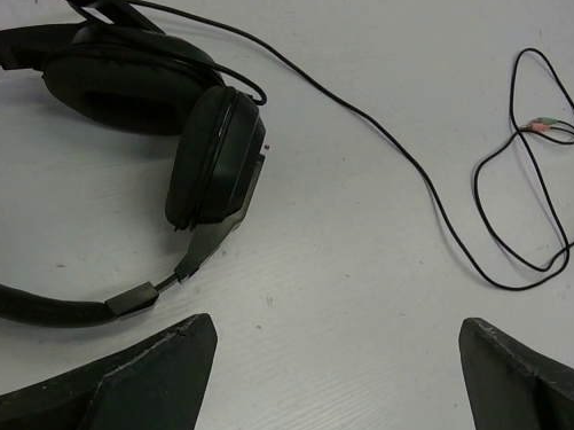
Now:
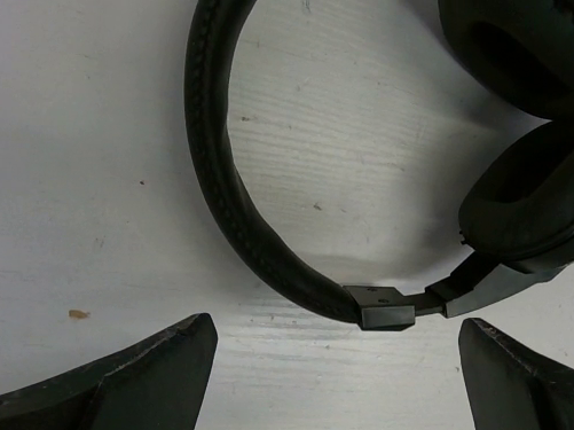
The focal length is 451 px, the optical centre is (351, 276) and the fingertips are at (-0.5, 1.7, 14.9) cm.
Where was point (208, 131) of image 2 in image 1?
out of view
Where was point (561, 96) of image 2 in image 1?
[175, 112]
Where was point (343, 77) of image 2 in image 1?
[29, 176]
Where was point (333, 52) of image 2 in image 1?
[13, 164]
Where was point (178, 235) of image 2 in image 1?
out of view
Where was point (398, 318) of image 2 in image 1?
[141, 296]
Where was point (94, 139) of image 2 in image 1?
out of view
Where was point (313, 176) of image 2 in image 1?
[43, 247]
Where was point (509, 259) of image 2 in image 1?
[194, 217]
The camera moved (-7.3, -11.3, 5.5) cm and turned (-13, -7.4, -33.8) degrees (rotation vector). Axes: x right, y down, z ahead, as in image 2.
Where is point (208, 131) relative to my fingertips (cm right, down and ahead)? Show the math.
Same point in image 1: out of view, so can't triangulate
Estimated depth ≈ 14.9 cm
Right of the camera = (x - centre x) * depth / focal length = (208 - 351) * 14.9 / 451 = -4.7 cm
Down from the camera = (y - centre y) * depth / focal length = (131 - 276) * 14.9 / 451 = -4.8 cm
Offset = (right, down, depth) - fingertips = (-4.7, -4.8, 14.9) - (-0.5, 1.7, 14.9) = (-4.2, -6.5, 0.0) cm
Between the fingers? no
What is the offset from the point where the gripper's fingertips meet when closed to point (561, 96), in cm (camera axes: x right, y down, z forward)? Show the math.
Same point in image 1: (175, 112)
Lens distortion: small
With the camera's turn undone = (175, 112) rotated by (13, 7.4, 33.8) degrees = (380, -69)
Disparity in x = 380 - 561 = -181 px
Pixels from centre = 380 - 351 = 29 px
Depth = (focal length * move right - pixels from centre * move ahead) / disparity = (451 * (-7.3) - 29 * 5.5) / (-181) = (-3292.3 - 159.5) / (-181) = -3451.8 / (-181) = 19.1 cm
Right of the camera = (x - centre x) * depth / focal length = (561 - 351) * 19.1 / 451 = 8.9 cm
Down from the camera = (y - centre y) * depth / focal length = (96 - 276) * 19.1 / 451 = -7.6 cm
Offset = (right, down, depth) - fingertips = (8.9, -7.6, 19.1) - (-0.5, 1.7, 14.9) = (9.4, -9.3, 4.2) cm
Between the fingers? no
